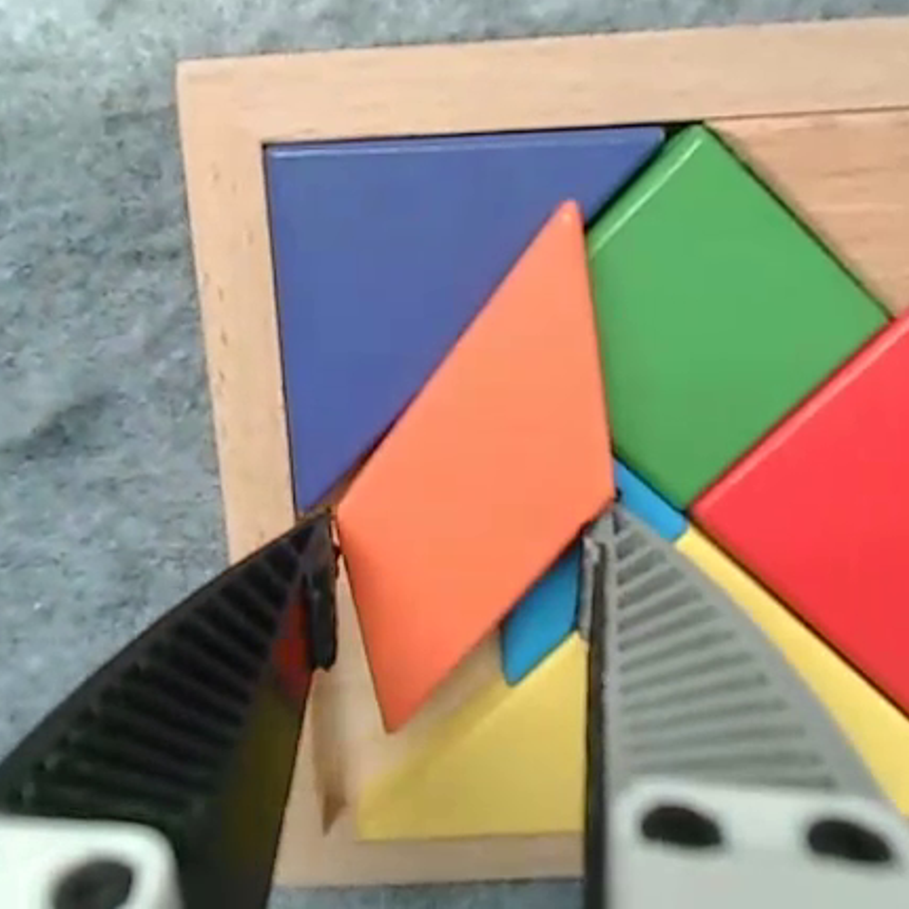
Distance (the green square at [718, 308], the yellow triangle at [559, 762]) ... 68 mm
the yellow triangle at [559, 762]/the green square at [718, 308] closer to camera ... The green square
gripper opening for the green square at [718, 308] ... 34 mm
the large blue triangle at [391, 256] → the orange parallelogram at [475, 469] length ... 28 mm
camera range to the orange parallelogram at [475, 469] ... 118 mm
